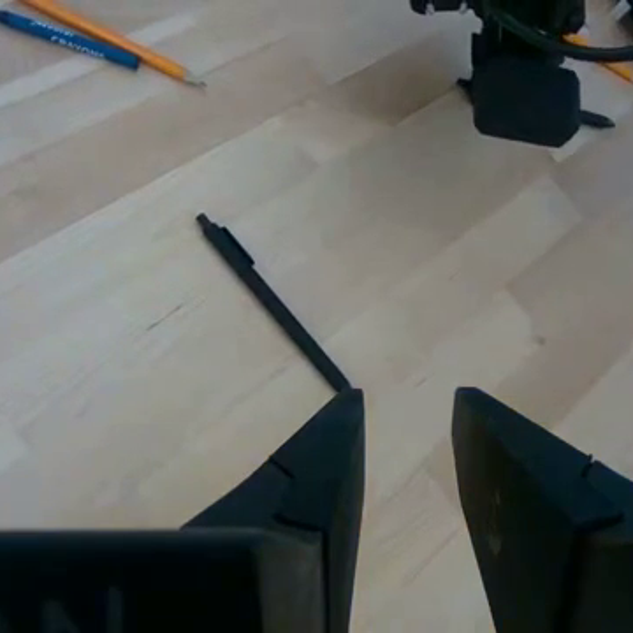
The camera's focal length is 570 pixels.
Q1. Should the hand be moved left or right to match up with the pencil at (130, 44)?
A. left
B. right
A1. A. left

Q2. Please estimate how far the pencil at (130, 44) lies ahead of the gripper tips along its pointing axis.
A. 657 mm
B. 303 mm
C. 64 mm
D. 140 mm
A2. B. 303 mm

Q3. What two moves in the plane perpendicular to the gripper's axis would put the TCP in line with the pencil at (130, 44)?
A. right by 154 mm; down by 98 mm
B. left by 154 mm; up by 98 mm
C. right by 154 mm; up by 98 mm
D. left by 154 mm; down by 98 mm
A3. B. left by 154 mm; up by 98 mm

